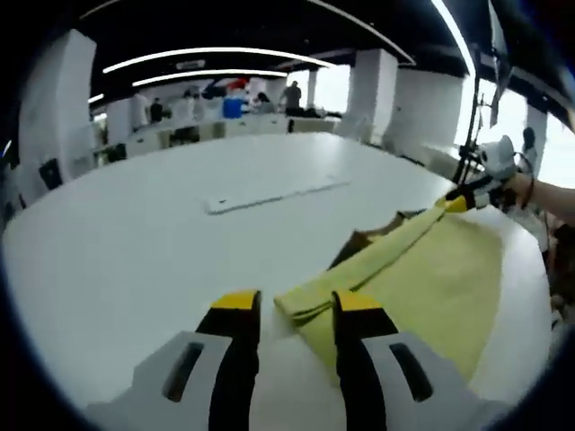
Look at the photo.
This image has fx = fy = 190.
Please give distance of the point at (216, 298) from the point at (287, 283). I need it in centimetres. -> Around 7.2 cm, point to point.
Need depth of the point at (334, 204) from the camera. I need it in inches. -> 12.7 in, roughly.
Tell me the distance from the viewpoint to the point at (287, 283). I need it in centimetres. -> About 18.0 cm from the camera.
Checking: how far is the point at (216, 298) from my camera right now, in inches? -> It's roughly 6.2 in from the lens.
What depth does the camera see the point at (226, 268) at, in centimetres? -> It's roughly 19.0 cm from the lens.
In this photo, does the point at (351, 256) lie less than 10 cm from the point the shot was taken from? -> Nope.
